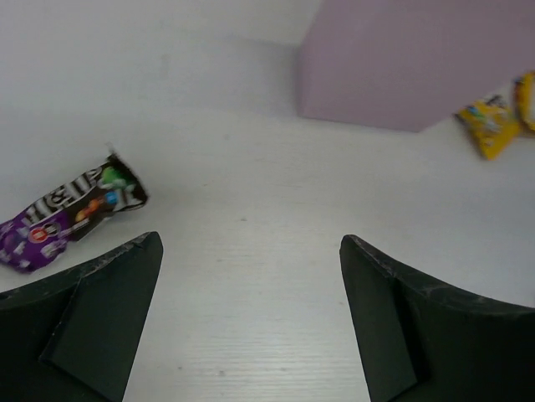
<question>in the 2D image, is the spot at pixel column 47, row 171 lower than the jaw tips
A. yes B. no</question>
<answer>B</answer>
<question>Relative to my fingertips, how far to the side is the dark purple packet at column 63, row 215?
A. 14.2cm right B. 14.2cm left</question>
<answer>B</answer>
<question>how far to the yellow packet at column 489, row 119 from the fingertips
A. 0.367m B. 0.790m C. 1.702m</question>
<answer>A</answer>
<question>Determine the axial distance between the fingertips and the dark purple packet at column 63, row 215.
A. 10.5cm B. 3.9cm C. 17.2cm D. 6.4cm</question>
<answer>D</answer>
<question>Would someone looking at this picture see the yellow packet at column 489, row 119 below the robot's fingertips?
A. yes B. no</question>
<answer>B</answer>
